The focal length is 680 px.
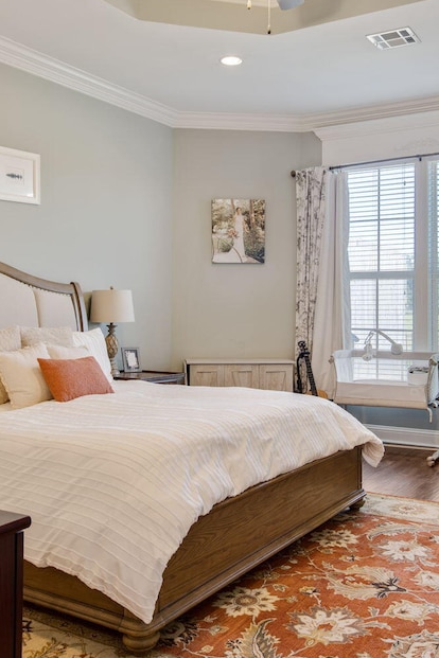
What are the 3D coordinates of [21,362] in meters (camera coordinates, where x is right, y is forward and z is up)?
(-1.01, 3.54, -0.17)

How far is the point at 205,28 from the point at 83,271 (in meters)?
1.96

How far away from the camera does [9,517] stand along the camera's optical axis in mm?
1369

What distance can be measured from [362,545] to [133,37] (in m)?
3.30

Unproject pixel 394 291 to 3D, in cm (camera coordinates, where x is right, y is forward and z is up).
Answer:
(152, 579, 32)

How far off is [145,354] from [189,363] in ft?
1.25

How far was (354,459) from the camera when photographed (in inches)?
153

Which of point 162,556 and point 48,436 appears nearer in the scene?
point 162,556

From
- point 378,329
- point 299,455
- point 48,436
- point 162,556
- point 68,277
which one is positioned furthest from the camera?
point 378,329

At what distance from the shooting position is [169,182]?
6.00 meters

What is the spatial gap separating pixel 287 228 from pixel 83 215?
198cm

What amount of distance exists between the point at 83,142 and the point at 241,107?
1529mm

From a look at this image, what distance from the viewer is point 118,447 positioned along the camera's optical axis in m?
2.57

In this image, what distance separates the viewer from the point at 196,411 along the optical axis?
3127mm

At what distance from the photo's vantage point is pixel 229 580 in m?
2.81

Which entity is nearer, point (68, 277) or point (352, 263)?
point (68, 277)

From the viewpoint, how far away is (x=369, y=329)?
592cm

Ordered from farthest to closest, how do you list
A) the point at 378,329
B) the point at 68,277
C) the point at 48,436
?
the point at 378,329 > the point at 68,277 > the point at 48,436

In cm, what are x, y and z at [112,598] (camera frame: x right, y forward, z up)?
(-35, 234, -88)

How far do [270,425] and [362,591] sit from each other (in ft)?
2.57

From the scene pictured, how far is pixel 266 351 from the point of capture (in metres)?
6.18

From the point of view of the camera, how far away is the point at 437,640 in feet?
8.19

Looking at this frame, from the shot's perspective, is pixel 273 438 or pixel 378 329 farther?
pixel 378 329
